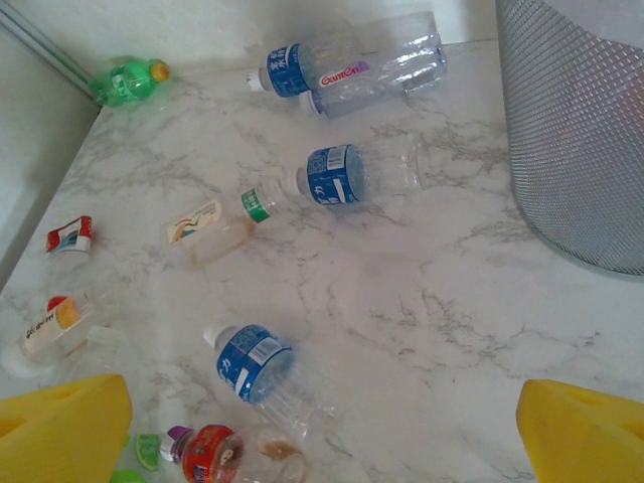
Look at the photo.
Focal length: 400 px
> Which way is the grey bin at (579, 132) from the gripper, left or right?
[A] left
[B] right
[B]
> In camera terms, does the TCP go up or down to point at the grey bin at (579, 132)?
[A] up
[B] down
[A]
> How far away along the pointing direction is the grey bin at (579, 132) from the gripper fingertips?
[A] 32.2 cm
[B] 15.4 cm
[B]
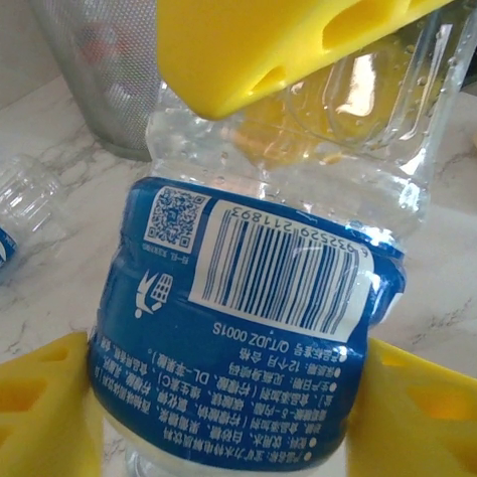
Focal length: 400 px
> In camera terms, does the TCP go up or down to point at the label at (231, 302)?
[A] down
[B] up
[B]
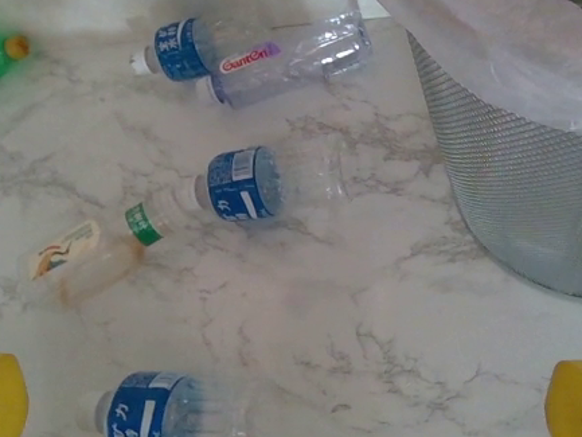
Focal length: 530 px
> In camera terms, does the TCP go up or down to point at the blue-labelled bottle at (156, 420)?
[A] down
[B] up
[A]
